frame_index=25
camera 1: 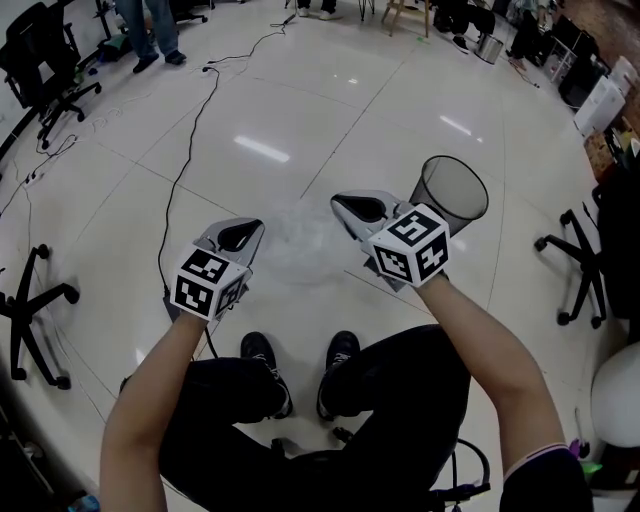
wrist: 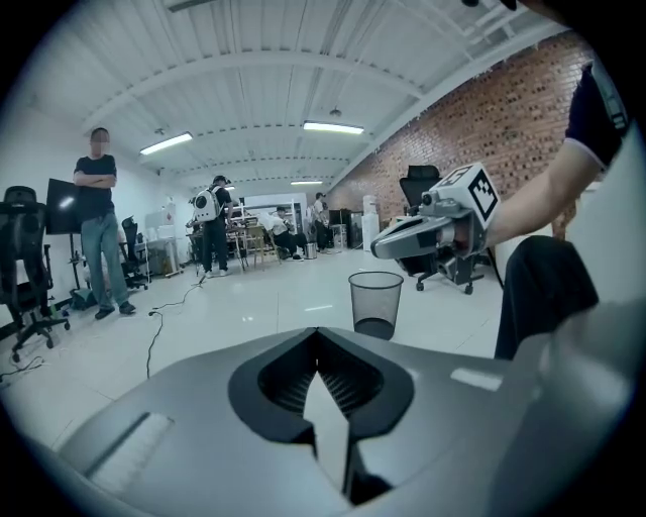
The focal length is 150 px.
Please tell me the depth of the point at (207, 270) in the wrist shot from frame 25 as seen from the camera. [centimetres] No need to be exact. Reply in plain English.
Looks like 206 cm.
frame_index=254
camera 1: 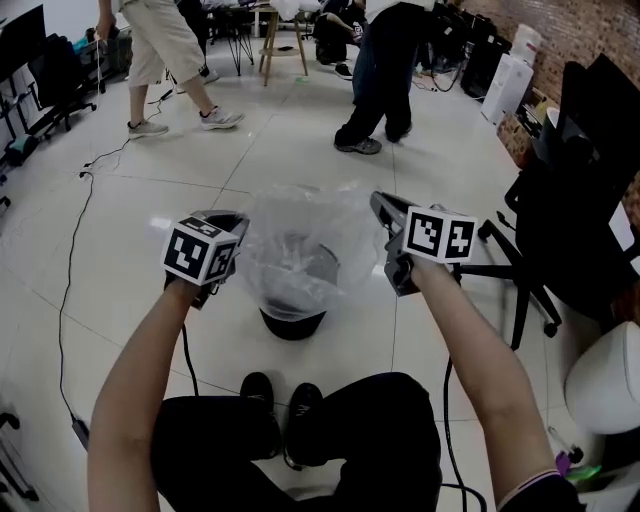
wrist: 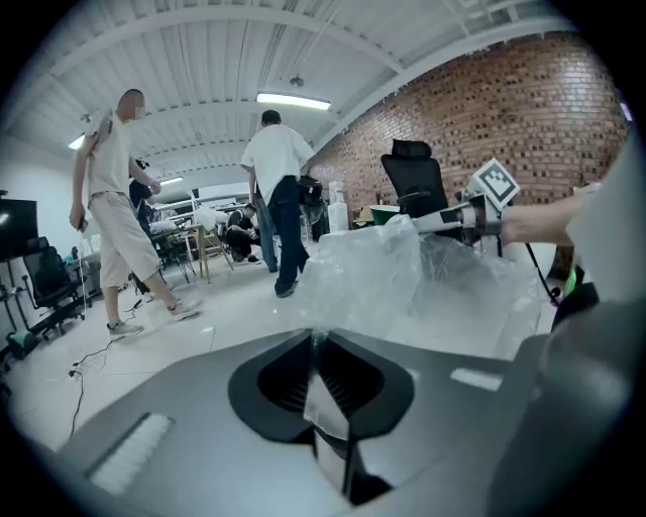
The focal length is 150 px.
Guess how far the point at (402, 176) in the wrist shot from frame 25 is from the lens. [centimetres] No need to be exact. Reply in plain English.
Roughly 255 cm.
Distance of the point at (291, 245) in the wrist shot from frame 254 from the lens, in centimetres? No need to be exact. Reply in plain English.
108 cm, roughly.
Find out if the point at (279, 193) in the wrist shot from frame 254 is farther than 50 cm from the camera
Yes.
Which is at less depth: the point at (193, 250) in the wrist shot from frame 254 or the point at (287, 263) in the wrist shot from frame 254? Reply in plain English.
Pretty sure it's the point at (287, 263) in the wrist shot from frame 254.
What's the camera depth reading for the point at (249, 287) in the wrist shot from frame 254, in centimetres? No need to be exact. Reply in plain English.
143 cm, roughly.
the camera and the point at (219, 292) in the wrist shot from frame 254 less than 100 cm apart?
No.
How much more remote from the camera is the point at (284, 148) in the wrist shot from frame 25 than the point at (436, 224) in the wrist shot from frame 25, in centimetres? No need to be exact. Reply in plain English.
Around 347 cm deeper.
